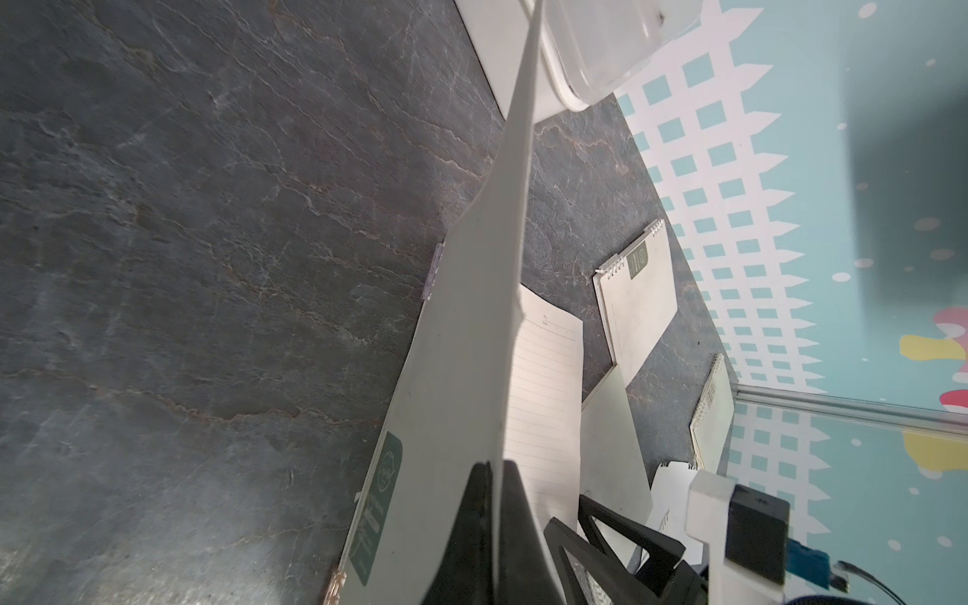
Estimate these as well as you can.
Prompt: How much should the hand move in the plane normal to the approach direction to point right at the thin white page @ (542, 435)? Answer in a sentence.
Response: In the gripper frame, pointing the fingers straight at the thin white page @ (542, 435) calls for a shift of 5 cm right and 17 cm down.

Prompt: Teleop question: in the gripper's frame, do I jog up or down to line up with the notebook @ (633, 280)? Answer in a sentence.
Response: In gripper coordinates, the vertical direction toward the notebook @ (633, 280) is down.

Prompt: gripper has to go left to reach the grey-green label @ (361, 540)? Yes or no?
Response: yes

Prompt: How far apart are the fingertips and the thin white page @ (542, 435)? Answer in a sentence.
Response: Measured from the fingertips, the thin white page @ (542, 435) is 25 cm away.

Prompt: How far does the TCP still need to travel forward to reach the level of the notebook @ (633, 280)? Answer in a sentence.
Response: The along-axis distance from the fingertips to the notebook @ (633, 280) works out to 34 cm.

